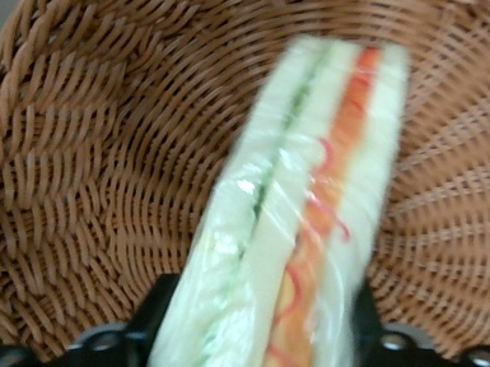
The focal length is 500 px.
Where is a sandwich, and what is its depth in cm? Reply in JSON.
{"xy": [288, 259], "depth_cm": 14.2}
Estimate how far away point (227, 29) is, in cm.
21.3
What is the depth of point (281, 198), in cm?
15.6
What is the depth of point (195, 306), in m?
0.13
